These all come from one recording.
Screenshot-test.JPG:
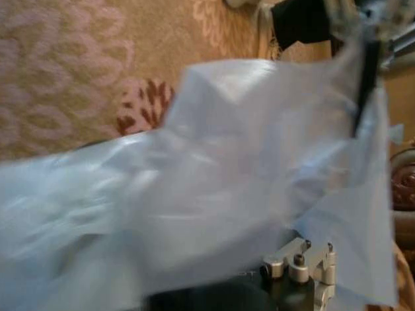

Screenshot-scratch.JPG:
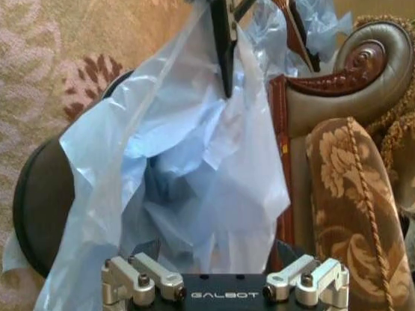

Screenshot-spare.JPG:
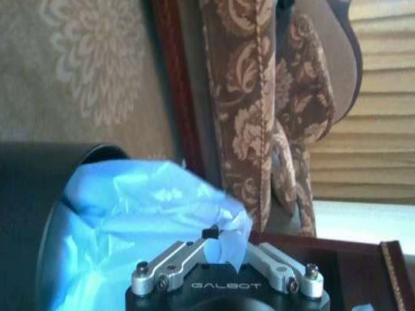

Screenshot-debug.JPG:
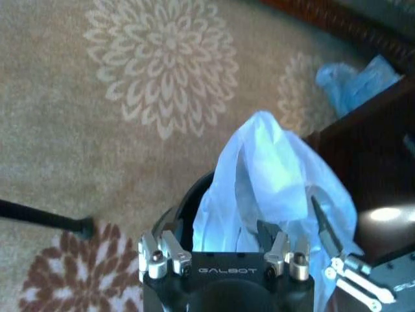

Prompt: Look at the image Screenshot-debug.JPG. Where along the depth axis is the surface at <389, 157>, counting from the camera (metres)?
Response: 0.472m.

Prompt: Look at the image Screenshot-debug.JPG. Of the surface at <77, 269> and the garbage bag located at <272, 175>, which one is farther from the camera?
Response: The surface at <77, 269>.

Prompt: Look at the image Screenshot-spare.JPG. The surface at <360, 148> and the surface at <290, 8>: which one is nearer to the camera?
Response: The surface at <290, 8>.

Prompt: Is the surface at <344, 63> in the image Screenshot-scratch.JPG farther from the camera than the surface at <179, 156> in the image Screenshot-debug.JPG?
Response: Yep.

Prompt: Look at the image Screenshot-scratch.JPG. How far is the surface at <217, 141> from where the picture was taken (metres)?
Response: 0.218m.

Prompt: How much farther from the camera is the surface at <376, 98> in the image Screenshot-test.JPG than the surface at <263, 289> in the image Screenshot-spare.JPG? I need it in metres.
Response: 0.052m.

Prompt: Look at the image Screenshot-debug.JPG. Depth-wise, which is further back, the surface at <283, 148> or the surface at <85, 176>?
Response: The surface at <85, 176>.

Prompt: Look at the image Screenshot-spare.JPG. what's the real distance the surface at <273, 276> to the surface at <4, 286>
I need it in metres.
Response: 0.268m.

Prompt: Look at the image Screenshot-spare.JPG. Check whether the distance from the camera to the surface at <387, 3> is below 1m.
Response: Nope.

